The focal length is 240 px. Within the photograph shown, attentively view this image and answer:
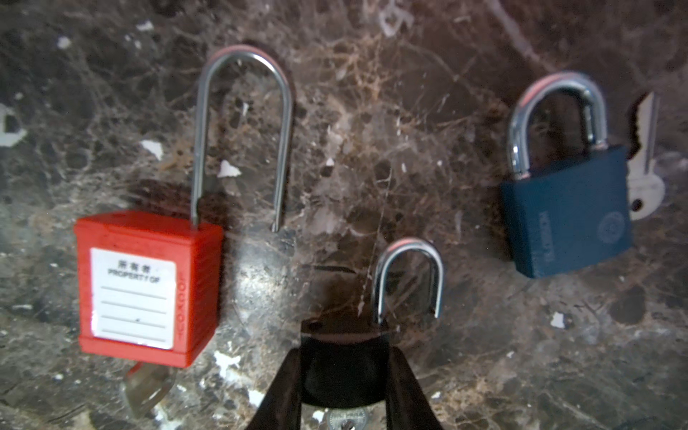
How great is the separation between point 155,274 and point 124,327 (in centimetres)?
2.2

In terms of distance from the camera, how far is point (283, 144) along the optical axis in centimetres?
8.6

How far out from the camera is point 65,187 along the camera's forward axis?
92 millimetres

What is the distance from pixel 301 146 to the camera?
0.293ft

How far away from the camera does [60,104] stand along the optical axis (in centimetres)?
8.6

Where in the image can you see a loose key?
(646, 178)

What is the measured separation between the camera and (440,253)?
91 mm

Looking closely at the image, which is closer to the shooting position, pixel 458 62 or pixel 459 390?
pixel 458 62

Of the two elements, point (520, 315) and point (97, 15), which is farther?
point (520, 315)

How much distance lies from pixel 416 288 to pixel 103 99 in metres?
0.14

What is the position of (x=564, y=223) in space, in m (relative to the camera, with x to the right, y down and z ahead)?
(0.075, 0.000, 0.081)

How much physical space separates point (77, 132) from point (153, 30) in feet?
0.15

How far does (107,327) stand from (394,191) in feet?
0.36

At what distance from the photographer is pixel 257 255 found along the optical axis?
98 millimetres

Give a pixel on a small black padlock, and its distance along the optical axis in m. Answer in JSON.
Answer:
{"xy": [344, 376], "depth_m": 0.080}

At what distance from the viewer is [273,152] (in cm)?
9.0

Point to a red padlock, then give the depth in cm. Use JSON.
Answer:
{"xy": [148, 290], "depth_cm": 7.9}

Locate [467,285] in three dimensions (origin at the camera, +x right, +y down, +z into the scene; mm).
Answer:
(53, 24, 101)

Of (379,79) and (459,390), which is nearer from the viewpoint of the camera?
(379,79)

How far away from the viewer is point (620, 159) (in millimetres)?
78
